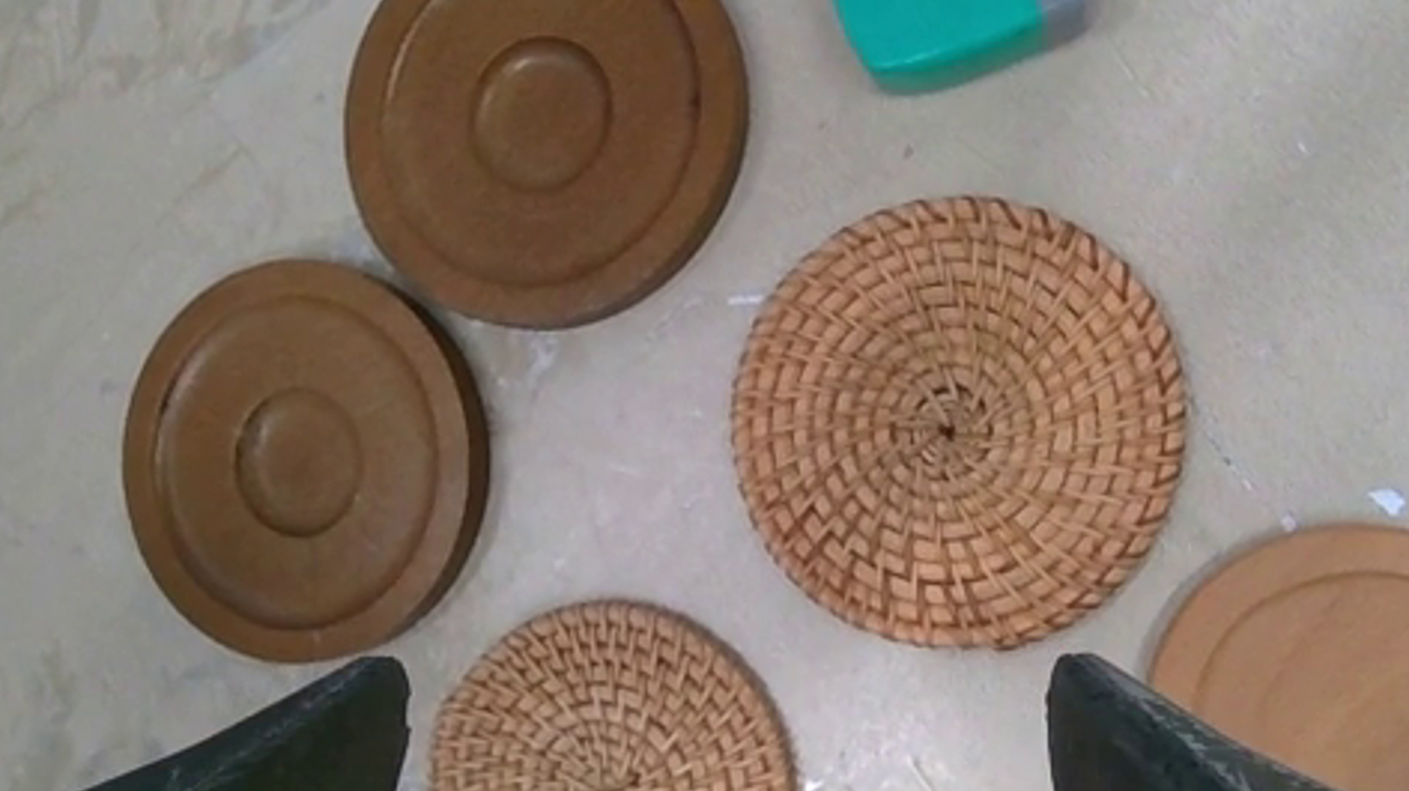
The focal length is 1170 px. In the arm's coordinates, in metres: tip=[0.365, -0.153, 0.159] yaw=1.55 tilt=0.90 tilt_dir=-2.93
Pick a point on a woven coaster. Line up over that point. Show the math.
Woven coaster: at (962, 386)
Where the gripper would land: (902, 612)
Offset right in the image ≈ 0.015 m
Offset up in the image ≈ 0.054 m
Image right, in the arm's axes = (cos(yaw), sin(yaw)) = (cos(1.55), sin(1.55)) = (0.021, 1.000)
Image up, in the arm's axes = (-sin(yaw), cos(yaw)) = (-1.000, 0.021)
Move = offset right · image right + offset up · image up = 0.015 · (0.021, 1.000) + 0.054 · (-1.000, 0.021) = (-0.054, 0.016) m
Target = tip + move = (0.365, -0.153) + (-0.054, 0.016) = (0.311, -0.137) m
Length of the move = √((-0.054)² + 0.016²) = 0.056 m
Lined up before the move (within 0.02 m)? 0.056 ≥ 0.02, so no
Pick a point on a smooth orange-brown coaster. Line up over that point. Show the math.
Smooth orange-brown coaster: at (550, 73)
Where the gripper would land: (902, 612)
Offset right in the image ≈ -0.090 m
Offset up in the image ≈ 0.138 m
Image right, in the arm's axes = (cos(yaw), sin(yaw)) = (cos(1.55), sin(1.55)) = (0.021, 1.000)
Image up, in the arm's axes = (-sin(yaw), cos(yaw)) = (-1.000, 0.021)
Move = offset right · image right + offset up · image up = -0.090 · (0.021, 1.000) + 0.138 · (-1.000, 0.021) = (-0.140, -0.087) m
Target = tip + move = (0.365, -0.153) + (-0.140, -0.087) = (0.225, -0.240) m
Length of the move = √((-0.140)² + (-0.087)²) = 0.165 m
Lined up before the move (within 0.02 m)? 0.165 ≥ 0.02, so no
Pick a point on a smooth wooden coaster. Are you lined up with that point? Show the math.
Smooth wooden coaster: at (305, 431)
Where the gripper would land: (902, 612)
Offset right in the image ≈ -0.163 m
Offset up in the image ≈ 0.047 m
Image right, in the arm's axes = (cos(yaw), sin(yaw)) = (cos(1.55), sin(1.55)) = (0.021, 1.000)
Image up, in the arm's axes = (-sin(yaw), cos(yaw)) = (-1.000, 0.021)
Move = offset right · image right + offset up · image up = -0.163 · (0.021, 1.000) + 0.047 · (-1.000, 0.021) = (-0.050, -0.162) m
Target = tip + move = (0.365, -0.153) + (-0.050, -0.162) = (0.315, -0.315) m
Length of the move = √((-0.050)² + (-0.162)²) = 0.170 m
Lined up (within 0.02 m)? 0.170 ≥ 0.02, so no
